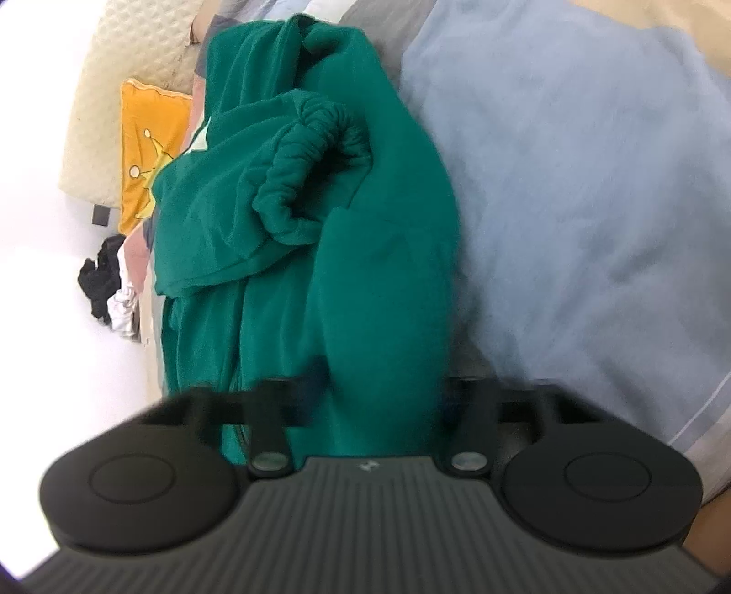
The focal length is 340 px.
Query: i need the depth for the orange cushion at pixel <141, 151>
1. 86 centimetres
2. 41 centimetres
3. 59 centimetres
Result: 1
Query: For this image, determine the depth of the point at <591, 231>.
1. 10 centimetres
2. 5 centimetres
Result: 1
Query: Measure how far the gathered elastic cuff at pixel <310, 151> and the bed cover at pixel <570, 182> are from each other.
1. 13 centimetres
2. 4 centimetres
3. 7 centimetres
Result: 1
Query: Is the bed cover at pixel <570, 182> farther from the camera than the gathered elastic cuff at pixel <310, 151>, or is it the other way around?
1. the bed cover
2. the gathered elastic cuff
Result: 2
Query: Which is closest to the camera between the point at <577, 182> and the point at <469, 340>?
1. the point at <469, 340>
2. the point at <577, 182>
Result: 2
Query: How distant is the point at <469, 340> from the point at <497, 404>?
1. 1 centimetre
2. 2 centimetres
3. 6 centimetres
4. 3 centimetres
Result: 3
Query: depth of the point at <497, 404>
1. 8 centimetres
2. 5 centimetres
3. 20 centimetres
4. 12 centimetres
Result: 1
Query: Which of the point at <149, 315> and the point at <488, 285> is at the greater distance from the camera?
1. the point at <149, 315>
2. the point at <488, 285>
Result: 1
